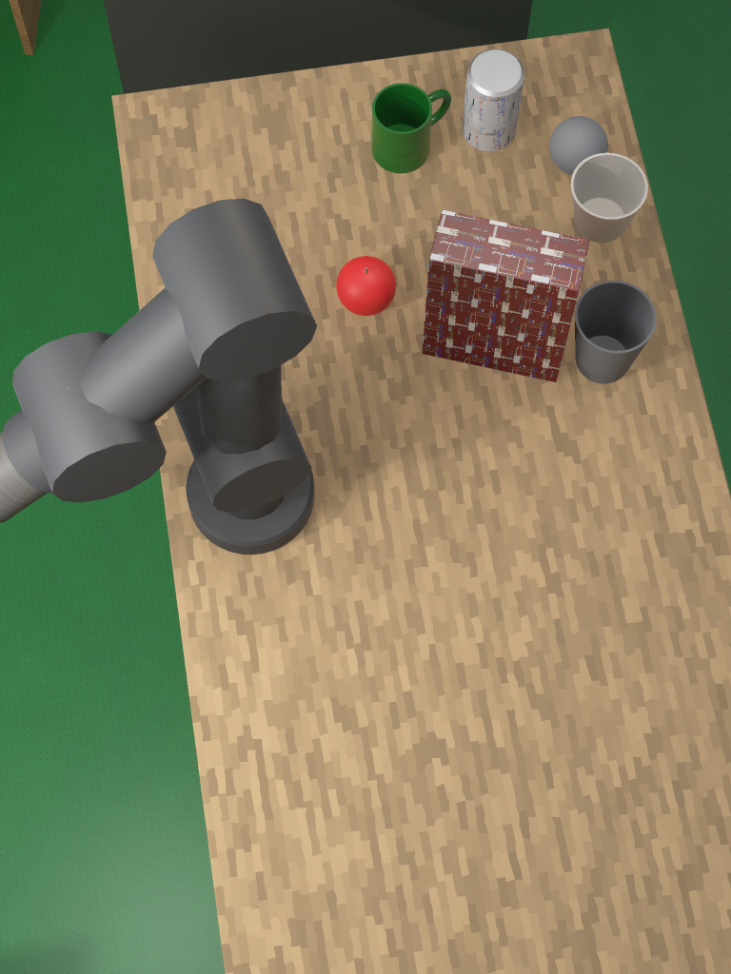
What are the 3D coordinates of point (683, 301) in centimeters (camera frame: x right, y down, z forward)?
(51.5, -30.1, 276.4)

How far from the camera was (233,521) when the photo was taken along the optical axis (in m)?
1.854

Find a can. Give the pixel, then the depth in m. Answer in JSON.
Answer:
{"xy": [492, 100], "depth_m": 1.964}

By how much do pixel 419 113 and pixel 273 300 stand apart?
712 millimetres

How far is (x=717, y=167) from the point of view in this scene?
2857 mm

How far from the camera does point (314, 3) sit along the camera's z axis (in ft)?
8.369

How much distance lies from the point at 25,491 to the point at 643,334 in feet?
2.389

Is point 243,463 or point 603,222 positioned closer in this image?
point 243,463

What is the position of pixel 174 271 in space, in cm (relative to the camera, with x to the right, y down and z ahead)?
(-16.1, -18.2, 144.0)

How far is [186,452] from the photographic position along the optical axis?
1922 millimetres

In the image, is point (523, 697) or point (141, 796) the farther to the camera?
point (141, 796)

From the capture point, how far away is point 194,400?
1717mm

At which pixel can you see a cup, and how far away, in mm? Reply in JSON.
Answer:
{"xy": [606, 195], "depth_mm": 2036}

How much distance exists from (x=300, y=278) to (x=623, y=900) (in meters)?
0.793

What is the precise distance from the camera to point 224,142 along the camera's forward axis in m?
2.073

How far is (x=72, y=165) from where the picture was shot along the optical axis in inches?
112.41

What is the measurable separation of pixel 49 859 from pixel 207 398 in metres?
1.081

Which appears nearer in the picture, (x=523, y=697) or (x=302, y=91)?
(x=523, y=697)

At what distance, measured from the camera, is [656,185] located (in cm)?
284.5
